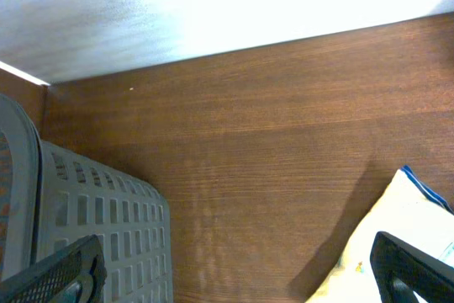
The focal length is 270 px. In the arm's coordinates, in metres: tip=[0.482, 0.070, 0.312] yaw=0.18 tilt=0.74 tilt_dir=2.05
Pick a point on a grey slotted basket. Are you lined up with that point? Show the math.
Grey slotted basket: at (100, 202)
Going straight down, the gripper lands at: (294, 227)
Gap right in the image ~ -0.194 m
Gap up in the image ~ 0.027 m
Image right, in the arm's axes = (cos(yaw), sin(yaw)) = (cos(0.18), sin(0.18)) = (0.984, 0.179)
Image up, in the arm's axes = (-sin(yaw), cos(yaw)) = (-0.179, 0.984)
Move = gap right * image right + gap up * image up = -0.194 * (0.984, 0.179) + 0.027 * (-0.179, 0.984) = (-0.196, -0.008) m
Target = tip + move = (0.482, 0.070) + (-0.196, -0.008) = (0.286, 0.062) m
Length of the move = sqrt((-0.196)**2 + (-0.008)**2) = 0.196 m
Lined up (within 0.02 m)? 0.196 >= 0.02, so no
